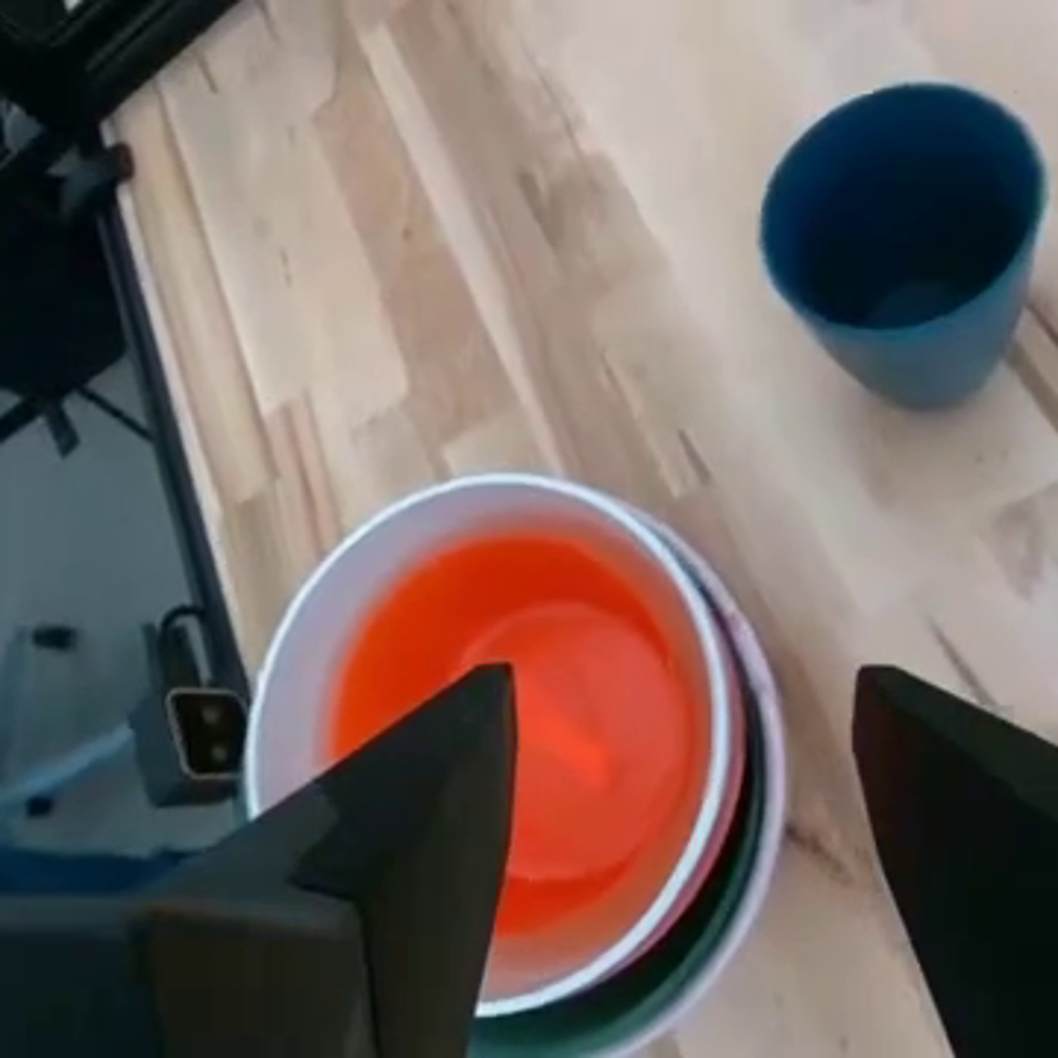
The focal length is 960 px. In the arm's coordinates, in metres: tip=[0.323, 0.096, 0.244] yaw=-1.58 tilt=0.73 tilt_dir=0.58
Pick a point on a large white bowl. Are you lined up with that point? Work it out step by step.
Large white bowl: at (542, 968)
Going straight down, the gripper lands at: (947, 742)
Gap right in the picture ≈ -0.093 m
Gap up in the picture ≈ -0.061 m
Picture right, in the arm's axes = (cos(yaw), sin(yaw)) = (cos(-1.58), sin(-1.58)) = (-0.009, -1.000)
Picture up, in the arm's axes = (-sin(yaw), cos(yaw)) = (1.000, -0.009)
Move = gap right × picture right + gap up × picture up = -0.093 × (-0.009, -1.000) + (-0.061) × (1.000, -0.009) = (-0.060, 0.094) m
Goal = tip + move = (0.323, 0.096) + (-0.060, 0.094) = (0.263, 0.190) m
Distance to move = √((-0.060)² + 0.094²) = 0.112 m
Lined up (within 0.02 m)? 0.112 ≥ 0.02, so no
